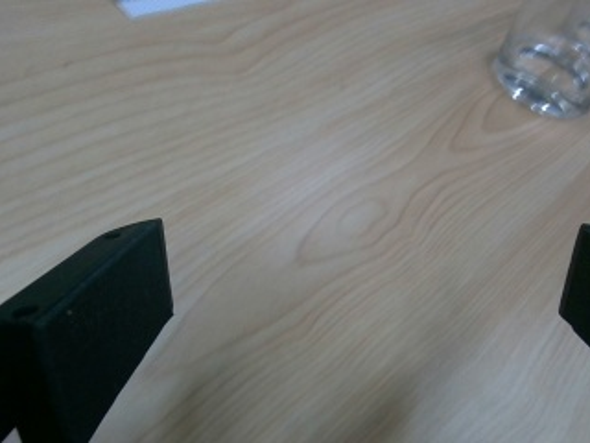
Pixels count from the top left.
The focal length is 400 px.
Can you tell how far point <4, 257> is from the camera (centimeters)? 12.9 cm
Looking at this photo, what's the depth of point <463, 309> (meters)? 0.138 m
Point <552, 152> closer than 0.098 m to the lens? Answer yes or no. No
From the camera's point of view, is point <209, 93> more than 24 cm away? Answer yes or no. No
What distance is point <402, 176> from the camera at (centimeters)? 17.1 cm
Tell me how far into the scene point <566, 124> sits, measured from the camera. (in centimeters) 21.2 cm
